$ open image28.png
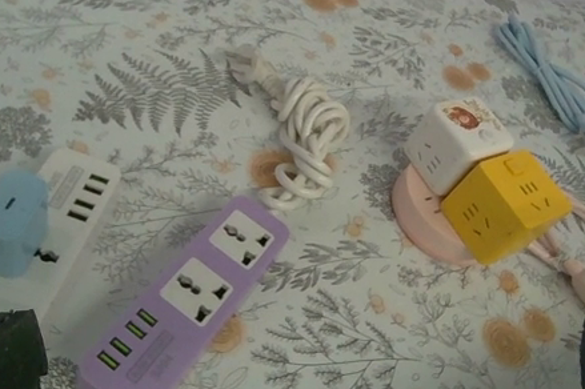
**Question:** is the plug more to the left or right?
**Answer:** left

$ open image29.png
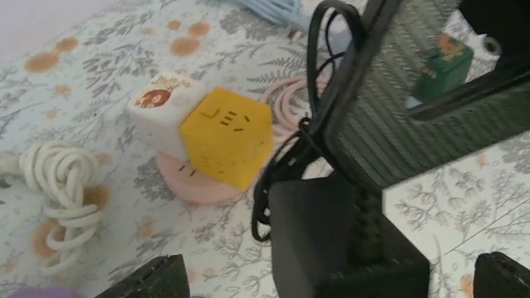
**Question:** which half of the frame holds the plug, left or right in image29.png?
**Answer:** right

